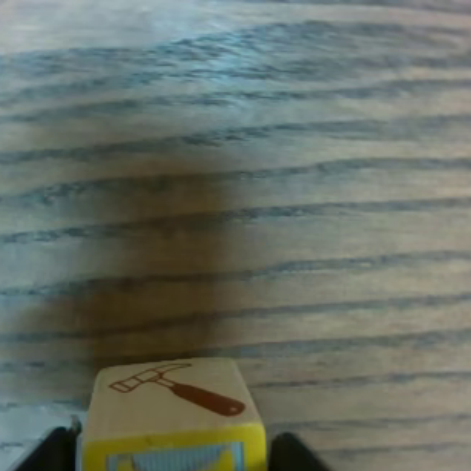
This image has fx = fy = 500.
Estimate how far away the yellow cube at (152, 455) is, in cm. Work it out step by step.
True size ≈ 2.9 cm
Edge pixels: (82, 455), (266, 455)
Size in pixels = 266 - 82 = 184 px
Distance = focal length × true size / size in pixels = 500 × 2.9 / 184 = 7.9 cm
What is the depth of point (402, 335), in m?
0.11
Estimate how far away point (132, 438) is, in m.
0.08
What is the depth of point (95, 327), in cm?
10.5
